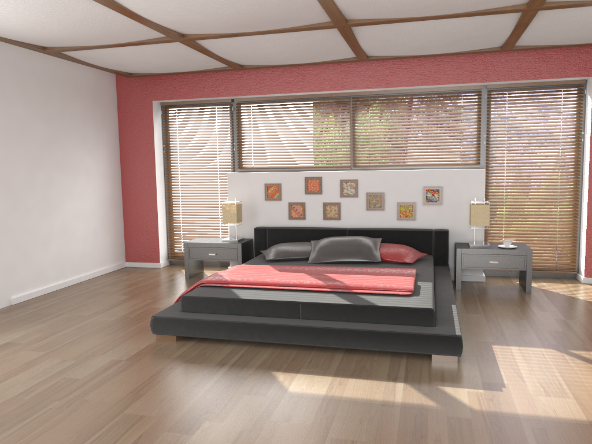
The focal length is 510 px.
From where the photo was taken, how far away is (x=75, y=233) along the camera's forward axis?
226 inches

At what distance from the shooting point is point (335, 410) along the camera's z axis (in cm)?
265

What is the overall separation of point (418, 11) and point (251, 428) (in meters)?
2.97

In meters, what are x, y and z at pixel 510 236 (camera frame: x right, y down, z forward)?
(2.36, 0.16, 5.64)

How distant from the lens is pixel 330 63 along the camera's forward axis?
5.76 meters

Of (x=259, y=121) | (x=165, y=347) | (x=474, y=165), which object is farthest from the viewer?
(x=259, y=121)

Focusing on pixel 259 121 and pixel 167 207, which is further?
pixel 167 207

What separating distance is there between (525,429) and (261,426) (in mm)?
1257

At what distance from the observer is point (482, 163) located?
5658 mm

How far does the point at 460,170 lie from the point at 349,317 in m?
2.63

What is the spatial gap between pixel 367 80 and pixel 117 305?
3520mm

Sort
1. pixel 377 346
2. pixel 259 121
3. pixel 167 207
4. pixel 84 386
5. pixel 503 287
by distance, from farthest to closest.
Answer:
pixel 167 207 → pixel 259 121 → pixel 503 287 → pixel 377 346 → pixel 84 386

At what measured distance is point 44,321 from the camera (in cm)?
433

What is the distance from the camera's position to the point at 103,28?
3928mm

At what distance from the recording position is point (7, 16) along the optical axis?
358 cm

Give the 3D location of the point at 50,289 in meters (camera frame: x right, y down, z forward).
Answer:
(-2.56, 0.70, 5.34)

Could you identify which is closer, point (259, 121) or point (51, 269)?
point (51, 269)

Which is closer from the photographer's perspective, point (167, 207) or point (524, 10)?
point (524, 10)

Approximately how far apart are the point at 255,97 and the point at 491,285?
3420mm

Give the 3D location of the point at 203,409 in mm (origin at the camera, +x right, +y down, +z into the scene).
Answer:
(-488, 984, 2697)

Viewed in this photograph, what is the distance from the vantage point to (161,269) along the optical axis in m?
6.46

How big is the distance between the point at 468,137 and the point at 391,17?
7.22 feet

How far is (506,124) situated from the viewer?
5518 millimetres
